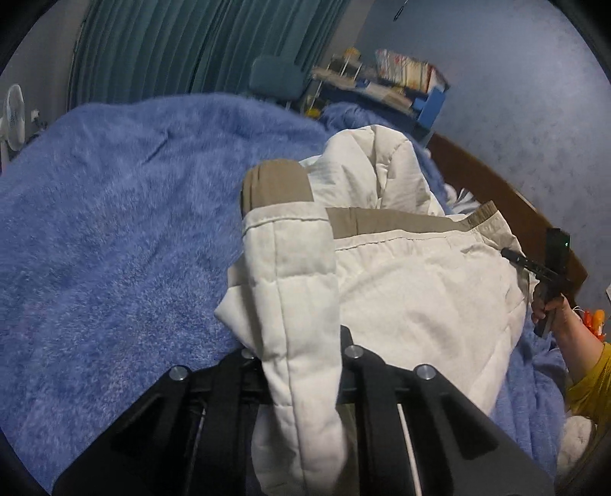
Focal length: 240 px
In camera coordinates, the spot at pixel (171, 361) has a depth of 6.4 in.
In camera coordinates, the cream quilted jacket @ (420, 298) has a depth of 6.3 in.
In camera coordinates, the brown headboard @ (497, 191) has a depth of 37.6 in.
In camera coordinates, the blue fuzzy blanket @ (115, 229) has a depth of 8.7 in.
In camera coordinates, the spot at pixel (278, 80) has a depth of 41.4 in.
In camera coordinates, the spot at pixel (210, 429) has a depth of 1.8 in.
